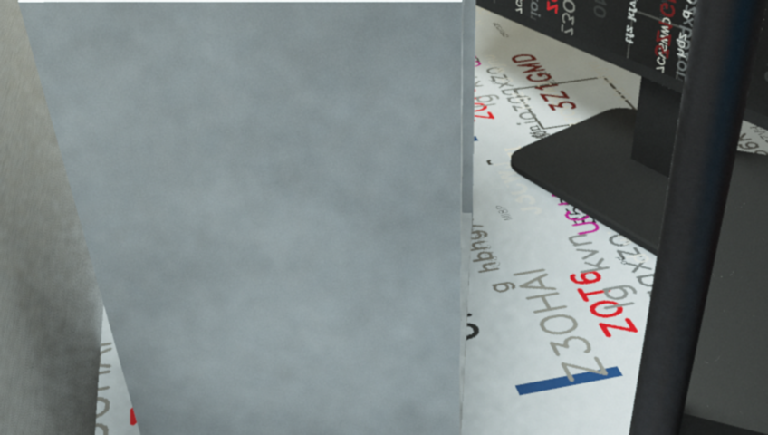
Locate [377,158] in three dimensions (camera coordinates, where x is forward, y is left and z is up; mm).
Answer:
(427, 3, 28)

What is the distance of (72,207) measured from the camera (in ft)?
2.161

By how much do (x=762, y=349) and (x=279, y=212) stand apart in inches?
9.11

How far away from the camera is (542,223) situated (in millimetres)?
791

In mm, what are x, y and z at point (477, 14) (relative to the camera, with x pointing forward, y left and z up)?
(1185, -122, 265)

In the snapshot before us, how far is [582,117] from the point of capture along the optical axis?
3.097 ft

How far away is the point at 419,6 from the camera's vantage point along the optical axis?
15.06 inches

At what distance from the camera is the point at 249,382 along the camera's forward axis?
0.522m

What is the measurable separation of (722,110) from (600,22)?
0.607m

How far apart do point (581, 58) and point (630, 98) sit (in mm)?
110

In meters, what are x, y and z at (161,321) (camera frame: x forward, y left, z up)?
(0.502, 0.123, -0.057)

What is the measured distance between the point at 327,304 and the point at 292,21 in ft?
0.519

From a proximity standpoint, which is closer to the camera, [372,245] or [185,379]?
[372,245]

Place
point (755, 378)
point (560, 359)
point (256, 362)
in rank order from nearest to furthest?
point (755, 378) < point (256, 362) < point (560, 359)

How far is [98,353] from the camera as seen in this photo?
0.668 m

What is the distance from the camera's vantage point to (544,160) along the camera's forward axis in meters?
0.857

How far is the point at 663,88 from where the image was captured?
0.790m

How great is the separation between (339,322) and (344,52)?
157 millimetres

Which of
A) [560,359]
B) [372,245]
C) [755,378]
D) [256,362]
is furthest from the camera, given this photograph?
[560,359]

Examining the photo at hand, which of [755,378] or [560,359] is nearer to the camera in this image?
[755,378]

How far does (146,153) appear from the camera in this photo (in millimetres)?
440

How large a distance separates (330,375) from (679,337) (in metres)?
0.271

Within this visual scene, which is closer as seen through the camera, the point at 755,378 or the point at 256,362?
the point at 755,378
